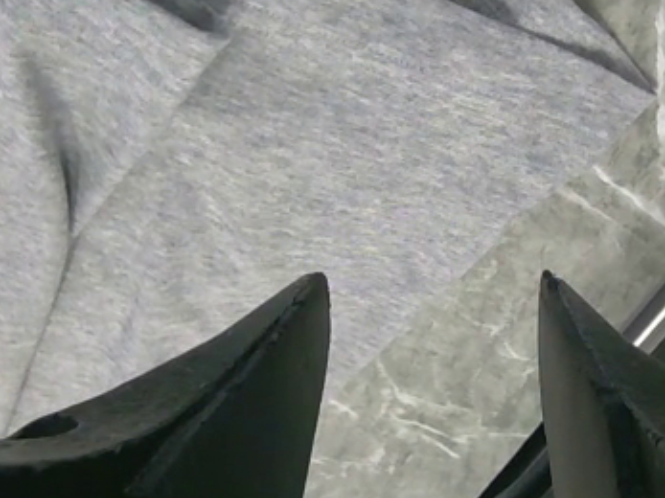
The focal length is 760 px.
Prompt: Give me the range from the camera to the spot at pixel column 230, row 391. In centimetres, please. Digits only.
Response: 9.4

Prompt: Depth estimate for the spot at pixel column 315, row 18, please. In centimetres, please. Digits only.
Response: 20.8

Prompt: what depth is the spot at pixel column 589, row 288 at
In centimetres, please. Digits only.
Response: 27.3

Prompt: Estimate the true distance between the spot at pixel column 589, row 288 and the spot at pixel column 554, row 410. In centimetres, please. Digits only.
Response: 16.4

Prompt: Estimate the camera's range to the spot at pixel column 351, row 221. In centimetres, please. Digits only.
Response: 25.1

